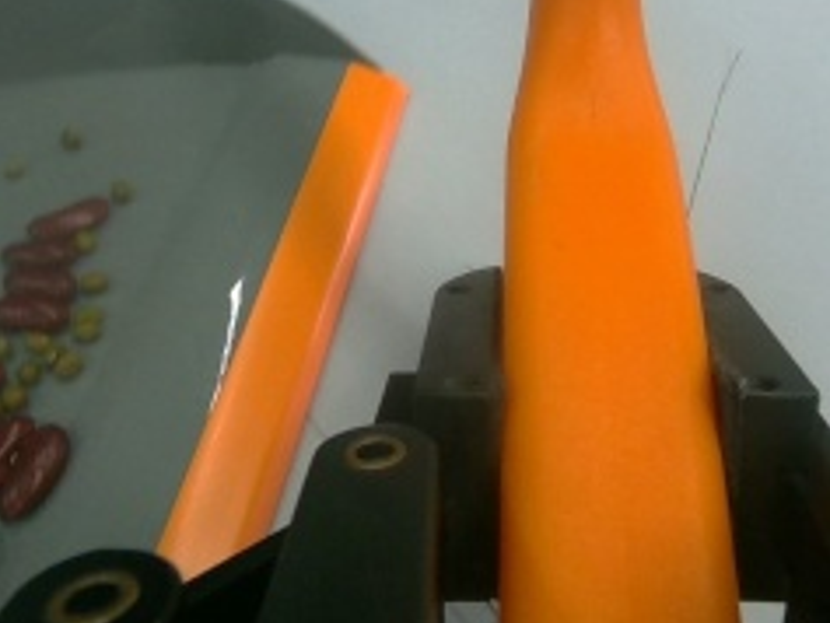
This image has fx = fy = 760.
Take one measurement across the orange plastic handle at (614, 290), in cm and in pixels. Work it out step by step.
Real span ≈ 2.3 cm
Edge pixels: (506, 290), (698, 290)
Span in the image = 698 - 506 = 192 px
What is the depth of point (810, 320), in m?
0.183
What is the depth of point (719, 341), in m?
0.086
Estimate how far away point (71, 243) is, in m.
0.170
